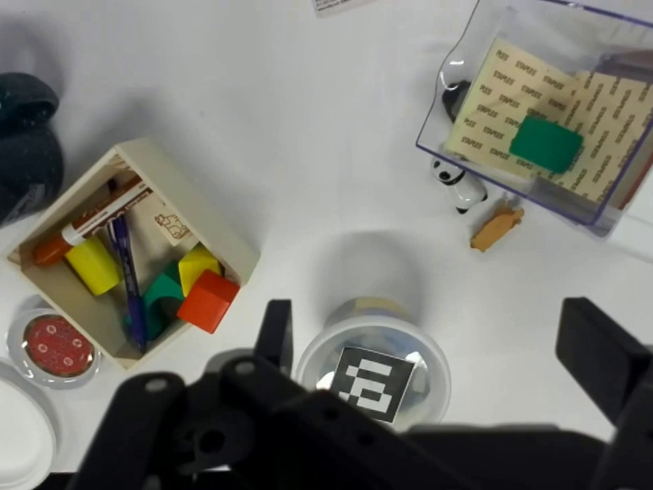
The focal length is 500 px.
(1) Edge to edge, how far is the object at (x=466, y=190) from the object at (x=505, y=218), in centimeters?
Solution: 1.5
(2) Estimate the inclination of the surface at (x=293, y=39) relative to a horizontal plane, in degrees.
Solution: 0
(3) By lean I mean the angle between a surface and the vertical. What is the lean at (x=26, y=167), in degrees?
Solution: 4
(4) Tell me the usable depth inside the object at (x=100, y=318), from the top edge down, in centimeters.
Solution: 6.2
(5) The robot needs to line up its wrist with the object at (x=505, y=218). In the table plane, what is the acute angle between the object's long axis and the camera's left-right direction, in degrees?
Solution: 45
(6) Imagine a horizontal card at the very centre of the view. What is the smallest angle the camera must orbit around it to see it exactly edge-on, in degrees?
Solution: 68
